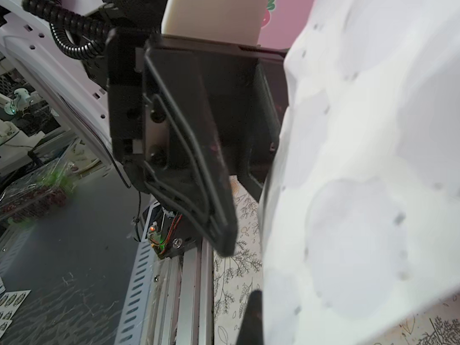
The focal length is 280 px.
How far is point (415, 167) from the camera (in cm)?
4.5
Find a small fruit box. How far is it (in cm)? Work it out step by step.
Pixel: (42, 189)
Opposite edges: (21, 178), (42, 216)
Span in pixels = sqrt((42 - 21)^2 + (216 - 178)^2) = 43 px
Real span ≈ 10.9 cm
Depth = focal length * real span / span in pixels = 280 * 10.9 / 43 = 71.0 cm
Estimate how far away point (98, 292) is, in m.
0.429
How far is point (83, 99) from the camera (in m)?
0.385
